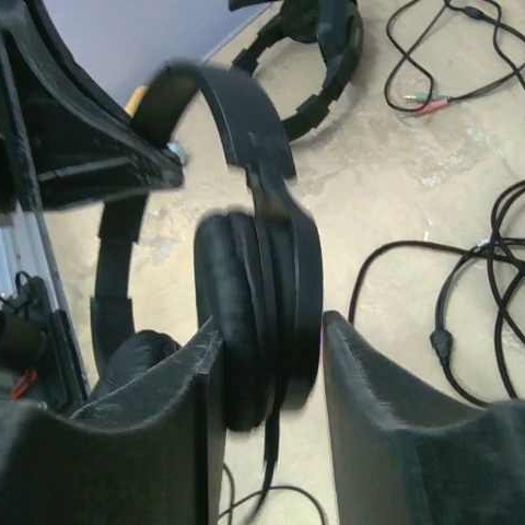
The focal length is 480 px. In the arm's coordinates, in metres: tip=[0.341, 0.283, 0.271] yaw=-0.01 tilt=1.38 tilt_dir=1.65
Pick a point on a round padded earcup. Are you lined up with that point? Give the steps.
Round padded earcup: at (224, 237)
Going straight down, the gripper lands at: (278, 318)
Offset right in the image ≈ -0.005 m
Offset up in the image ≈ 0.018 m
Image right, in the arm's axes = (cos(yaw), sin(yaw)) = (cos(-0.01), sin(-0.01)) = (1.000, -0.010)
Image up, in the arm's axes = (-sin(yaw), cos(yaw)) = (0.010, 1.000)
Move = offset right · image right + offset up · image up = -0.005 · (1.000, -0.010) + 0.018 · (0.010, 1.000) = (-0.005, 0.018) m
New position = tip + move = (0.341, 0.283) + (-0.005, 0.018) = (0.336, 0.301) m
Distance to move = √((-0.005)² + 0.018²) = 0.019 m
Lined up (within 0.02 m)? 0.019 < 0.02, so yes
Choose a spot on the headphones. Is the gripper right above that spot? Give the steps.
Headphones: at (330, 22)
Going straight down, the gripper lands at: (278, 318)
Offset right in the image ≈ -0.030 m (as if seen from straight overhead; perspective puts the point's pixel right of the landing spot)
Offset up in the image ≈ 0.390 m
Image right, in the arm's axes = (cos(yaw), sin(yaw)) = (cos(-0.01), sin(-0.01)) = (1.000, -0.010)
Image up, in the arm's axes = (-sin(yaw), cos(yaw)) = (0.010, 1.000)
Move = offset right · image right + offset up · image up = -0.030 · (1.000, -0.010) + 0.390 · (0.010, 1.000) = (-0.026, 0.390) m
New position = tip + move = (0.341, 0.283) + (-0.026, 0.390) = (0.315, 0.673) m
Distance to move = √((-0.026)² + 0.390²) = 0.391 m
Lined up (within 0.02 m)? 0.391 ≥ 0.02, so no
